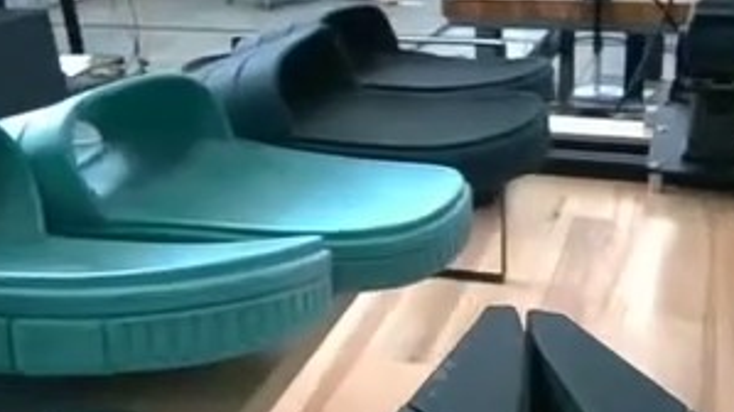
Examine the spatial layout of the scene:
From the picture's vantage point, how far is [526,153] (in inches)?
14.90

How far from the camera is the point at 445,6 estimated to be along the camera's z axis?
1.839 m

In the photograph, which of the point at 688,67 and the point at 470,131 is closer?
the point at 470,131

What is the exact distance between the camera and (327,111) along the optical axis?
0.429m

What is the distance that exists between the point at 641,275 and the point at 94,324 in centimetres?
47.7

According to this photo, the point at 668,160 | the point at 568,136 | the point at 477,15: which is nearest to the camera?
the point at 668,160

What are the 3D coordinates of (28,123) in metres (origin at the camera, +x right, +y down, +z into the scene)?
(-0.132, -0.032, 0.330)

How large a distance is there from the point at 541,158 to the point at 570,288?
225 mm

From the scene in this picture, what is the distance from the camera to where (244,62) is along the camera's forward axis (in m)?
0.414

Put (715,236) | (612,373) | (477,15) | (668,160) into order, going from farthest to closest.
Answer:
(477,15), (668,160), (715,236), (612,373)

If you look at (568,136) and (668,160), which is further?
(568,136)

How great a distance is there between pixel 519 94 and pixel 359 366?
0.692ft

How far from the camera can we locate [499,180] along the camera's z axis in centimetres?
37.4

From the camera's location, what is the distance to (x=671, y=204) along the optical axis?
70.4 centimetres

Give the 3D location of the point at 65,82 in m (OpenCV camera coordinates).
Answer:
(-1.342, -0.557, 3.757)

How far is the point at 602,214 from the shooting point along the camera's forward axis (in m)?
0.695

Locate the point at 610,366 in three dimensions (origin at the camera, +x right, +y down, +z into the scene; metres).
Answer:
(0.026, 0.017, 0.083)

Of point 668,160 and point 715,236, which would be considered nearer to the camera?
point 715,236

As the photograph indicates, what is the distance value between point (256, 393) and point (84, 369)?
0.063 m

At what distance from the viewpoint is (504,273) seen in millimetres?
618

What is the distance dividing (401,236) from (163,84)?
0.141m

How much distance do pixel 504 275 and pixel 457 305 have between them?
58 mm

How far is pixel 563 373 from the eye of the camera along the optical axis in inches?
3.22
